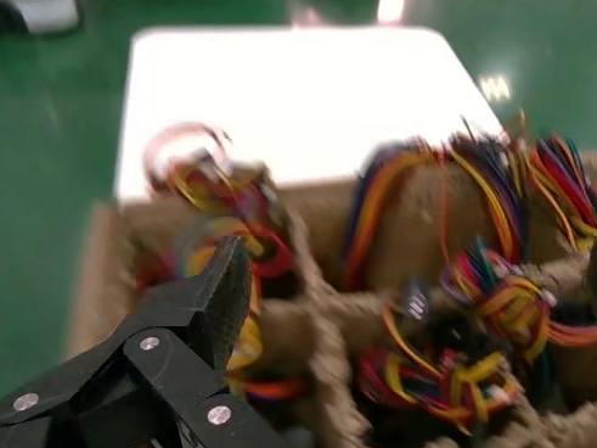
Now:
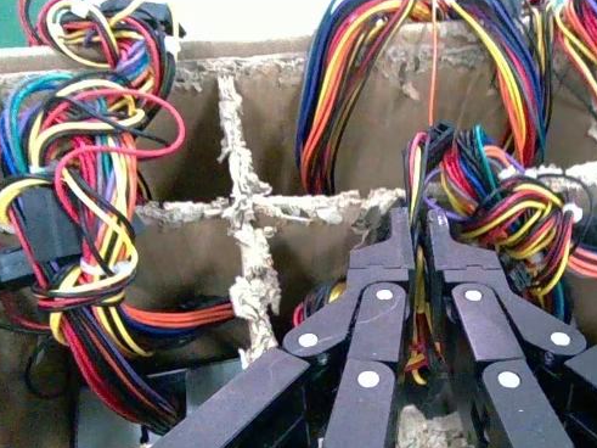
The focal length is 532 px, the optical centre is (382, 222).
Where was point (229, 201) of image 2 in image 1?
[307, 300]
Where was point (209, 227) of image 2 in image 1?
[294, 318]
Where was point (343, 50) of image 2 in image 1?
[379, 191]
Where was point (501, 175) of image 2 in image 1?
[497, 272]
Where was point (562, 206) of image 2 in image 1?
[541, 293]
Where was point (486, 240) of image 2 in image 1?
[489, 319]
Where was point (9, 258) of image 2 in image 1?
hidden
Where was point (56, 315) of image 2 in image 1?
hidden
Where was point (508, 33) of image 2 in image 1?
[493, 174]
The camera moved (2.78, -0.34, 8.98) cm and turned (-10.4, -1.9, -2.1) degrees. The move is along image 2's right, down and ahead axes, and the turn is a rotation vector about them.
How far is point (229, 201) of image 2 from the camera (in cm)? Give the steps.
In image 1: (307, 300)
Lens distortion: small
Without the rotation = (307, 300) rotated by (10.4, 1.9, 2.1) degrees = (325, 200)
Disparity in x = 325 - 229 = 96 px
Pixels from centre = 325 - 382 = -57 px
Depth = (focal length * move right - pixels from centre * move ahead) / disparity = (532 * 2.78 - (-57) * 8.98) / 96 = (1478.96 - (-511.86)) / 96 = 1990.82 / 96 = 20.7 cm
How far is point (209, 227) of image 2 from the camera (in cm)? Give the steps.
In image 1: (294, 318)
Lens distortion: small
Without the rotation = (294, 318) rotated by (10.4, 1.9, 2.1) degrees = (312, 217)
Disparity in x = 312 - 209 = 103 px
Pixels from centre = 312 - 382 = -70 px
Depth = (focal length * move right - pixels from centre * move ahead) / disparity = (532 * 2.78 - (-70) * 8.98) / 103 = (1478.96 - (-628.6)) / 103 = 2107.56 / 103 = 20.5 cm
